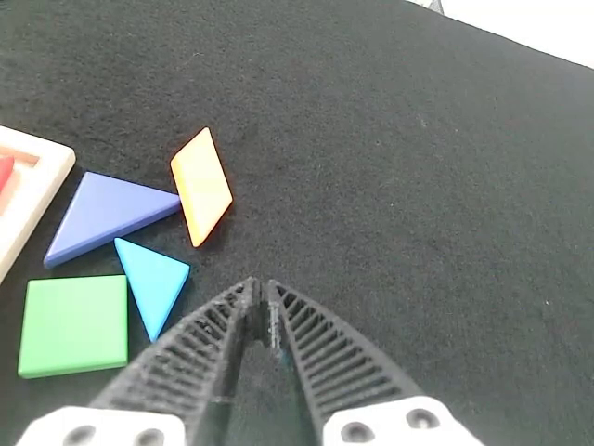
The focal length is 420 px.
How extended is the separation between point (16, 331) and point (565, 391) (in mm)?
257

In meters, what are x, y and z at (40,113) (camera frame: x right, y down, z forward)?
(-0.123, -0.050, 0.207)

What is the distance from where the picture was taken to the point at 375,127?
27.2cm

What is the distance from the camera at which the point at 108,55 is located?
0.776 feet

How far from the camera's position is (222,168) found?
0.222 meters

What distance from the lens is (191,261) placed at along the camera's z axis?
0.634ft

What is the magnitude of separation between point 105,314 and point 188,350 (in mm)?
89

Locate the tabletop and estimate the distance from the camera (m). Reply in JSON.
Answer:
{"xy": [419, 139], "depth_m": 0.279}

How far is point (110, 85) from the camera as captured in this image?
22.7cm

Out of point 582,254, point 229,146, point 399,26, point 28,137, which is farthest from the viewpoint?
point 399,26

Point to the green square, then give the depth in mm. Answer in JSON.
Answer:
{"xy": [71, 324], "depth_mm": 161}

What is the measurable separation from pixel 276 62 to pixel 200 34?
0.165 ft

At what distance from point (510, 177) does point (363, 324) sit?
16.2cm

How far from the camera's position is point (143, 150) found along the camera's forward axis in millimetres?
213

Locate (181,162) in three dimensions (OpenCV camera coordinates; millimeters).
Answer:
(-54, -27, 207)

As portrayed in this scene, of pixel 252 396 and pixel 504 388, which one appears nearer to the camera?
pixel 252 396

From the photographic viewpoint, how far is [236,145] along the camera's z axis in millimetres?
232

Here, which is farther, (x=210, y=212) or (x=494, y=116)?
(x=494, y=116)

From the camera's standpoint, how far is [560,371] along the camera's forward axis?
0.222 meters
